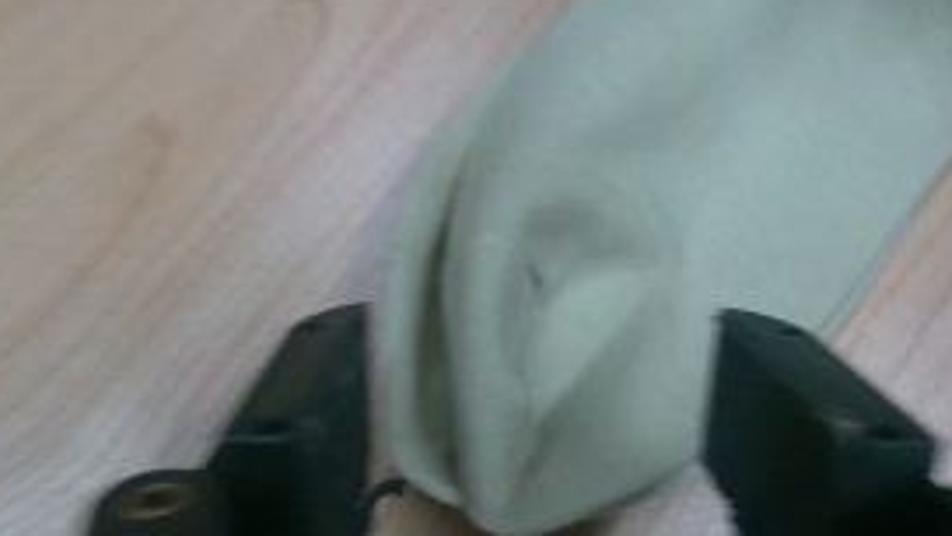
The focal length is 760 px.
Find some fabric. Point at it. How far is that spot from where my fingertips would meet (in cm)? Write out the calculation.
Where the fingertips would meet: at (541, 387), depth: about 11.2 cm
Fabric: at (687, 169), depth: about 13.4 cm
Ahead = object depth - fingertip depth = 13.4 - 11.2 = 2.2 cm
Right of the fingertips: about 2.8 cm
Down from the fingertips: about -3.7 cm
Straight-line distance = sqrt(ahead^2 + right^2 + down^2) = sqrt(2.2^2 + 2.8^2 + (-3.7)^2) = 5.1 cm
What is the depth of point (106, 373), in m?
0.127
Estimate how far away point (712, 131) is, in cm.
14.2
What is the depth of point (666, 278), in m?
0.116
